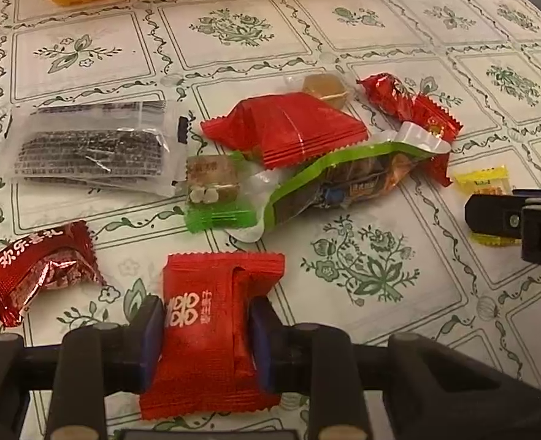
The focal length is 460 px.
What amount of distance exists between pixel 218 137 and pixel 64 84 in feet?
0.32

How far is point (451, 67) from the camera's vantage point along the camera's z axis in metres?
0.30

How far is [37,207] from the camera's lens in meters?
0.18

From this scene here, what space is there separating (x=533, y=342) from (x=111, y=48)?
283 millimetres

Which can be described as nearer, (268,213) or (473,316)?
(268,213)

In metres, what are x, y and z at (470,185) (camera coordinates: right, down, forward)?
(0.108, -0.017, 0.230)

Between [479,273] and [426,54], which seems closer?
[479,273]

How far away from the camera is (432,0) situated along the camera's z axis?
355 millimetres

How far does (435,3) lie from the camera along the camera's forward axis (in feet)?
1.16

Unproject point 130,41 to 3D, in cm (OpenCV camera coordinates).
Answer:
(-8.4, -11.0, 25.7)

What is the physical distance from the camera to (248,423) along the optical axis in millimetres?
152

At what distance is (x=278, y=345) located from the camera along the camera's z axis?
10.1 centimetres

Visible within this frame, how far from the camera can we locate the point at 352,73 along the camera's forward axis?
0.27 meters

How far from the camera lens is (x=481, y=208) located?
197mm

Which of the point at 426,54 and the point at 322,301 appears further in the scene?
the point at 426,54

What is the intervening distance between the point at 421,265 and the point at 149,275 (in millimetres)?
119

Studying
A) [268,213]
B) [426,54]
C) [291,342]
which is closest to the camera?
[291,342]

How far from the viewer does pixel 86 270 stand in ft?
0.54

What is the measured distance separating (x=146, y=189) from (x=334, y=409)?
0.14m

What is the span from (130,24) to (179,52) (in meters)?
0.05

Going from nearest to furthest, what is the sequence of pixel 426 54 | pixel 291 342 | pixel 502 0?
pixel 291 342, pixel 426 54, pixel 502 0

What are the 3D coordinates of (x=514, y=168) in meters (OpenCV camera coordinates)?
(0.150, -0.029, 0.251)

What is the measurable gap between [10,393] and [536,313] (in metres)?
0.22
